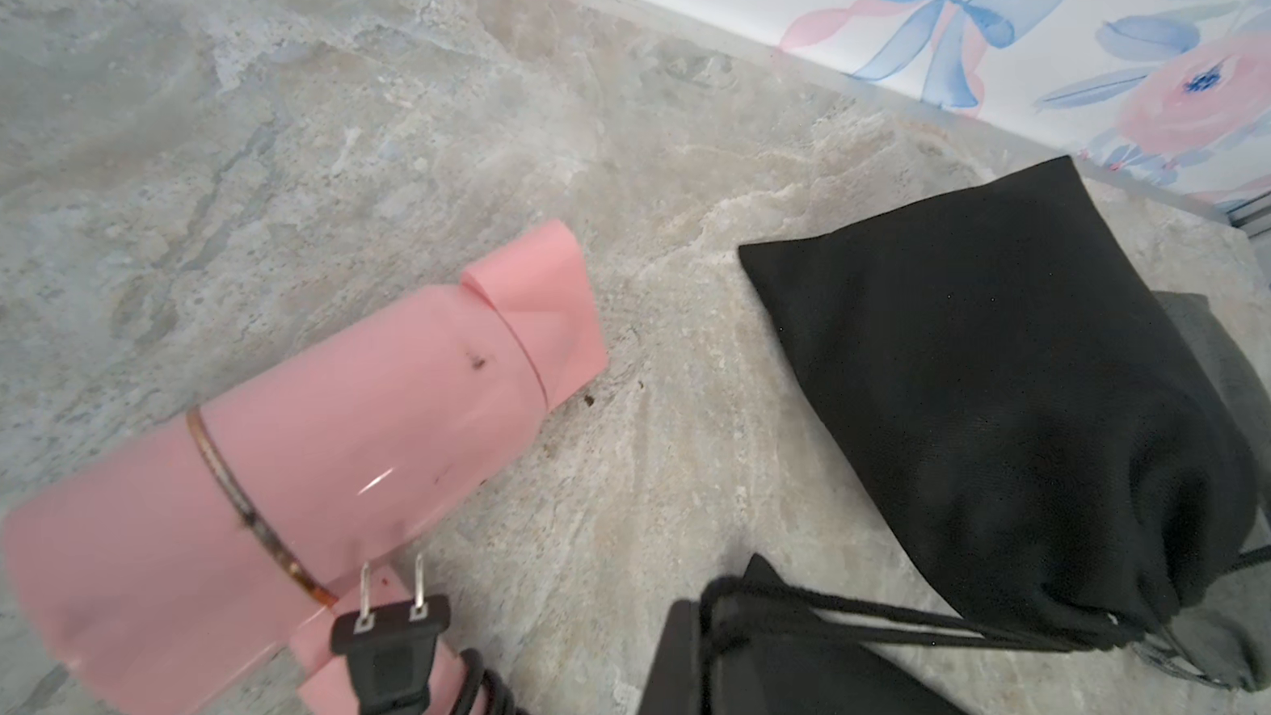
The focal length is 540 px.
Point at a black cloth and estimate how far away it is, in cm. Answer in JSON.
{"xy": [1008, 390], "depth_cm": 23.5}
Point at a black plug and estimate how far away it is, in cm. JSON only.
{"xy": [389, 639], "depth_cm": 14.0}
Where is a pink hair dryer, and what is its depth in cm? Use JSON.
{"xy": [184, 561], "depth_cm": 13.0}
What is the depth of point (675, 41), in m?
0.34
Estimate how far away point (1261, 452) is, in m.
0.32
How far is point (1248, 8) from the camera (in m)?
0.39
